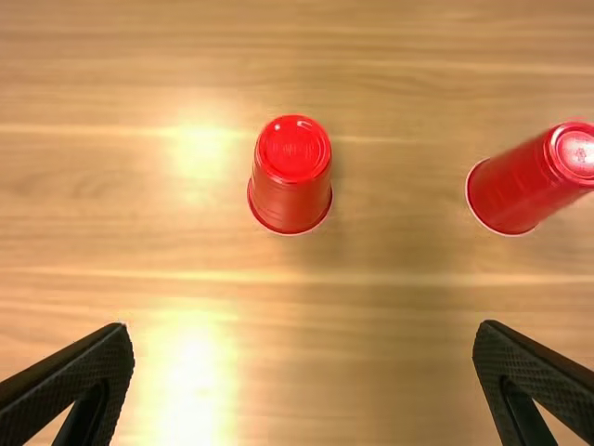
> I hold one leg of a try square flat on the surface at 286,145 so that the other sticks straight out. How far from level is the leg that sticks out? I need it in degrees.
88
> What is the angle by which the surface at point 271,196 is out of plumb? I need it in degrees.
7
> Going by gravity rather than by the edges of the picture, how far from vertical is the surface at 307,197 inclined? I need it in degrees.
8
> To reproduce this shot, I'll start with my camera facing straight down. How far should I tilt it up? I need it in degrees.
14
